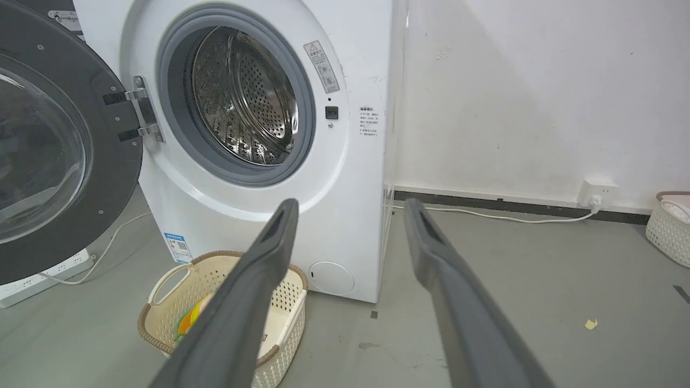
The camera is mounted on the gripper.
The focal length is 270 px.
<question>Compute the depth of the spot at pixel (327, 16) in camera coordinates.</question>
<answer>about 37.3 cm</answer>
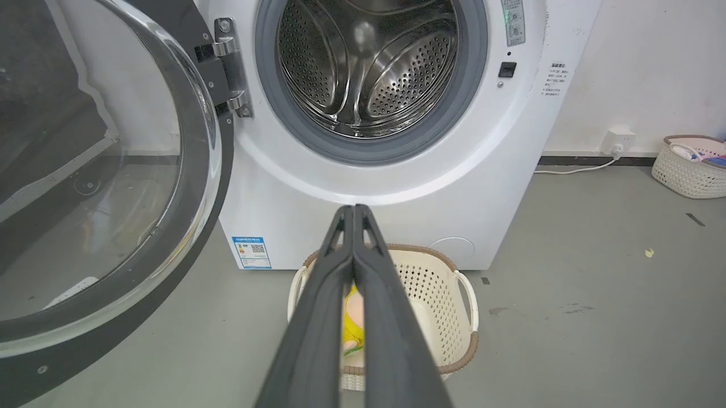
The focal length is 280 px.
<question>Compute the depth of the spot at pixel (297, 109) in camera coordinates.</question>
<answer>about 46.2 cm</answer>
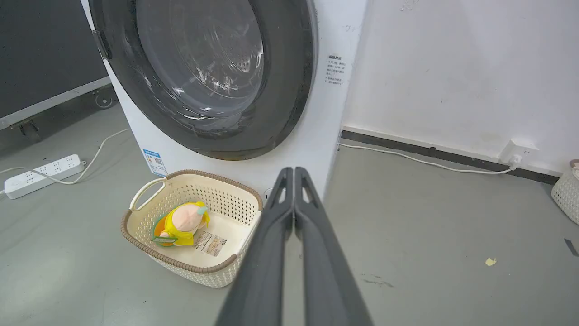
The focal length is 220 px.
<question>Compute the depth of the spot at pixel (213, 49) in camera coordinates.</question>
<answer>about 46.6 cm</answer>
